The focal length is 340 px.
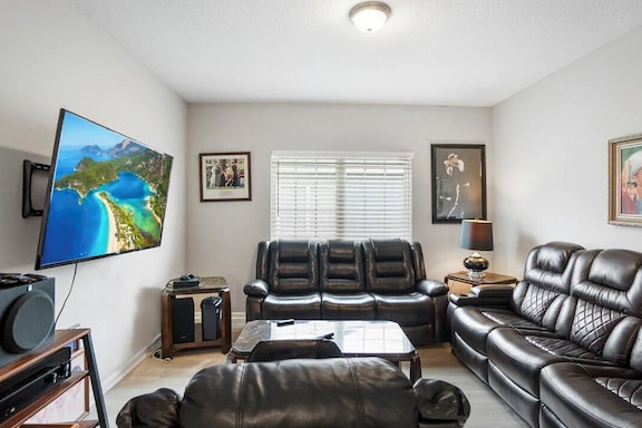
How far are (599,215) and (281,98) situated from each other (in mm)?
3396

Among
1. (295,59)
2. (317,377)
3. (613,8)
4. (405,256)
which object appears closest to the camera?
(317,377)

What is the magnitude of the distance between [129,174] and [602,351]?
3.39 metres

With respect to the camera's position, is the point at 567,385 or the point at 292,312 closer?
the point at 567,385

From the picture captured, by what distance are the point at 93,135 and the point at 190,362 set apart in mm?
2157

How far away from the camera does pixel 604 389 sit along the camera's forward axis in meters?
1.70

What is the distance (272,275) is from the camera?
3.87 metres

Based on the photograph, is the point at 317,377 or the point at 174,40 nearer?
the point at 317,377

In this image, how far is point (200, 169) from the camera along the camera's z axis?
433 cm

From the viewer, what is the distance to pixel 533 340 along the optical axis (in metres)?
2.41

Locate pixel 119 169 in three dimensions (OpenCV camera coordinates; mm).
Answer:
(-1334, -290, 2287)

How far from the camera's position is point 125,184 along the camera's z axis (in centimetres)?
239

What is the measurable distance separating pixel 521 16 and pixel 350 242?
2.60 metres

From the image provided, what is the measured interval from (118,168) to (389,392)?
2.23m

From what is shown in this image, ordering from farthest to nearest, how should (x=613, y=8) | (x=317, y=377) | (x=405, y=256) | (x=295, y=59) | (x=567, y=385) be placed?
(x=405, y=256), (x=295, y=59), (x=613, y=8), (x=567, y=385), (x=317, y=377)

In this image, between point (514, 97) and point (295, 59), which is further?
point (514, 97)

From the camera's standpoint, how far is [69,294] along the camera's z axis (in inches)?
86.2

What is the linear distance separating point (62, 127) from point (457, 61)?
3.05 metres

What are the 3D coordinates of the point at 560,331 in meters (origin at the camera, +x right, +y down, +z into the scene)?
(1.80, 0.89, 2.57)

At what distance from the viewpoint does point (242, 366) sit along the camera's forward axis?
0.84 meters

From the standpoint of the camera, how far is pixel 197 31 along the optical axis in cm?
262

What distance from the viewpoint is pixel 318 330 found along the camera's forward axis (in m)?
2.58

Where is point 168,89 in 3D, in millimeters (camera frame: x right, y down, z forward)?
(-1670, -1360, 3803)
